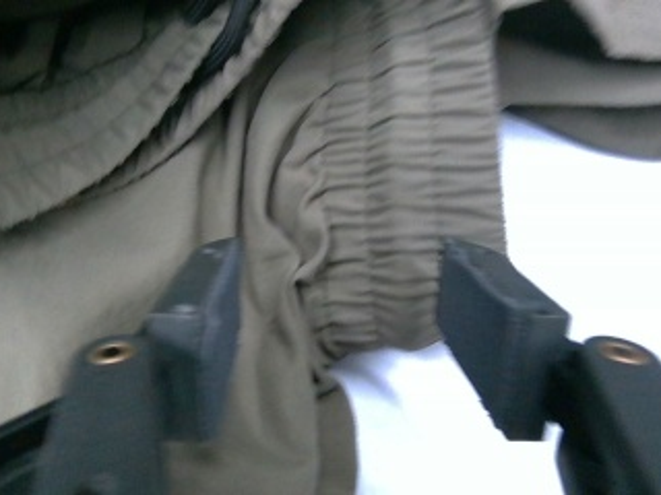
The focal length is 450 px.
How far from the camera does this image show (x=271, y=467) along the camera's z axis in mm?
100

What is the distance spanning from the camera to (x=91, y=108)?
0.13 m

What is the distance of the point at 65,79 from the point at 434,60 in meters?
0.11

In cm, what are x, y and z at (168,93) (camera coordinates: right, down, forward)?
(-4.4, -4.2, 11.9)

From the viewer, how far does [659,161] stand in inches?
7.01

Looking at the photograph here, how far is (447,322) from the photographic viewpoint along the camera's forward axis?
0.294 ft

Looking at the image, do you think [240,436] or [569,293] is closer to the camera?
[240,436]

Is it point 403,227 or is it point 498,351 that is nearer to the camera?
point 498,351

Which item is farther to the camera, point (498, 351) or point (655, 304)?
point (655, 304)

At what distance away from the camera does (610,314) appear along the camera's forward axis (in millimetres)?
159

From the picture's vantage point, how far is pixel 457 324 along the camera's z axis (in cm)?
8.6

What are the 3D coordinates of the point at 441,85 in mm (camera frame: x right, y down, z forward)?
(25, -37, 105)

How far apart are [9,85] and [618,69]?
19.9cm

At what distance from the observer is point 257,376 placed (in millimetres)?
107

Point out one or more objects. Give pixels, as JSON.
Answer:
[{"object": "gathered elastic band", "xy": [401, 207]}]

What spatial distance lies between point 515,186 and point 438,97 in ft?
0.27

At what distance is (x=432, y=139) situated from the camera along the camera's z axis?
102 millimetres

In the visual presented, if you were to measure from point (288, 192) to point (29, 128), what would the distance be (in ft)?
0.28
